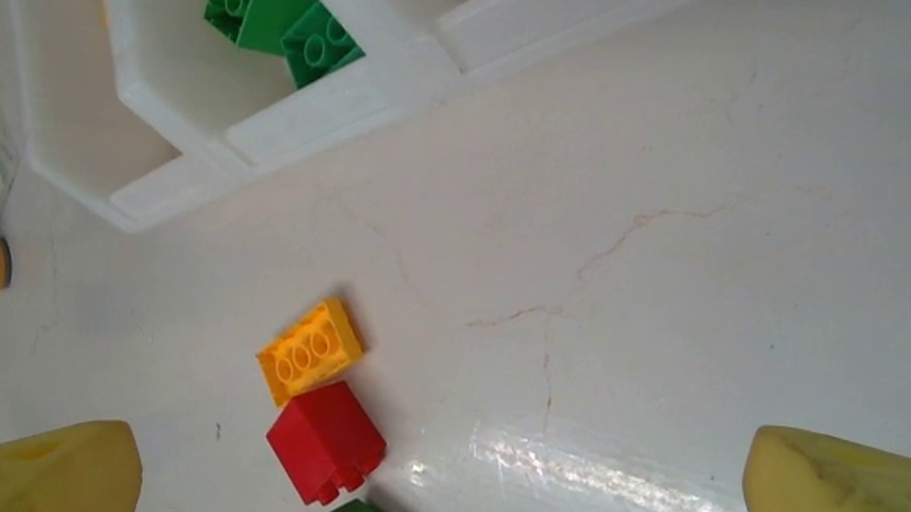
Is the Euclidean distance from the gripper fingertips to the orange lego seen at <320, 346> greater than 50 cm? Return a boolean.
false
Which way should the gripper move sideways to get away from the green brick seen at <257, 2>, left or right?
right
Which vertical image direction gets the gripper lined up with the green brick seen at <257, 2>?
up
